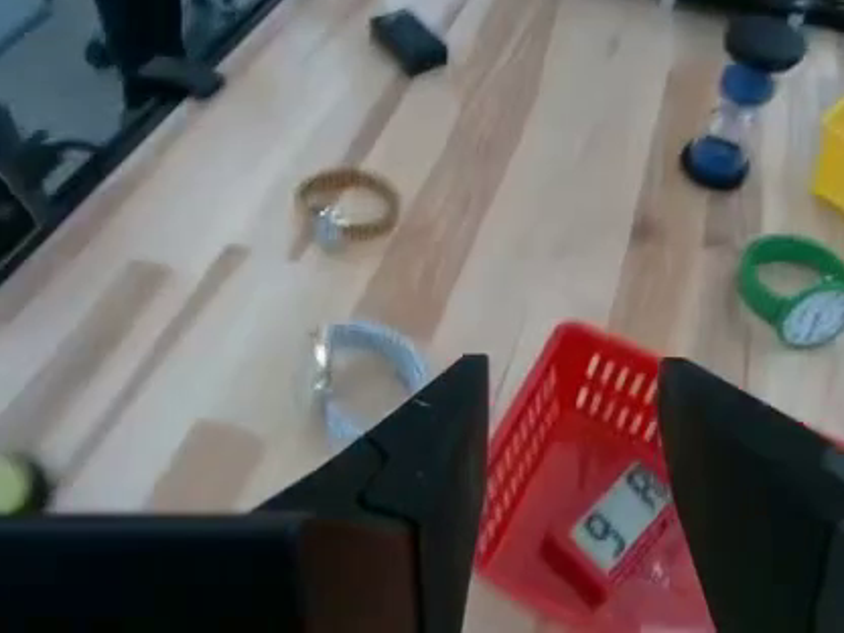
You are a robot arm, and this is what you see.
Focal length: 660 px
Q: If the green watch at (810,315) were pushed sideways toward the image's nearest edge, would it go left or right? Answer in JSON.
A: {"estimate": "right"}
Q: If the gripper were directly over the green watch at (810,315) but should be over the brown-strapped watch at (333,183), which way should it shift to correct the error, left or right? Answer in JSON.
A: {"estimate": "left"}
